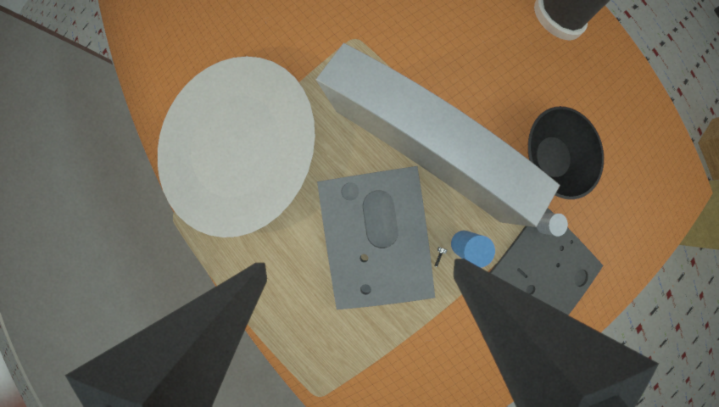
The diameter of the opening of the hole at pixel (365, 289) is 1.4cm.
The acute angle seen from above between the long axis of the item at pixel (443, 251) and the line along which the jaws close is 69°.
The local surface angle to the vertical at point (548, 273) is 90°.
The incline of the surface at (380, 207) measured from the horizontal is 0°.
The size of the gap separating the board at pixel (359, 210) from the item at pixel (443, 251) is 0.4cm.
